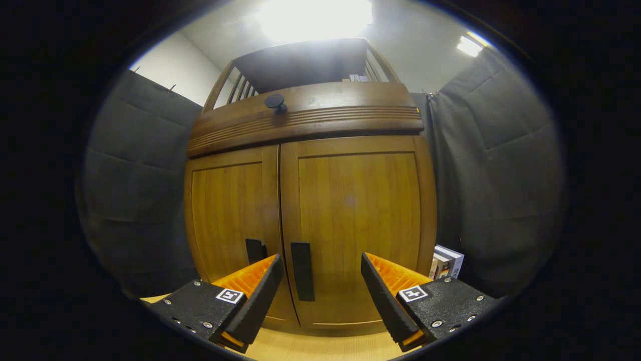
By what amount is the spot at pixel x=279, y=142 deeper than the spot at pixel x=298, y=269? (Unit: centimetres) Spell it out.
seven centimetres

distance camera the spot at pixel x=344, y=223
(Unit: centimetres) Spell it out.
twenty-six centimetres

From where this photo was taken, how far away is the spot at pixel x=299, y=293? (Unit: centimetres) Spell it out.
twenty-two centimetres

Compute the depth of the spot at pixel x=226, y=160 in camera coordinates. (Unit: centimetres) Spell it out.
twenty-nine centimetres

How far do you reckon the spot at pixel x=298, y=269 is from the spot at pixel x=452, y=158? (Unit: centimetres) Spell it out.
ninety-nine centimetres

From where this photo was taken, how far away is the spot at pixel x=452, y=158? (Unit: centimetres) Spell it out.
seventy-one centimetres

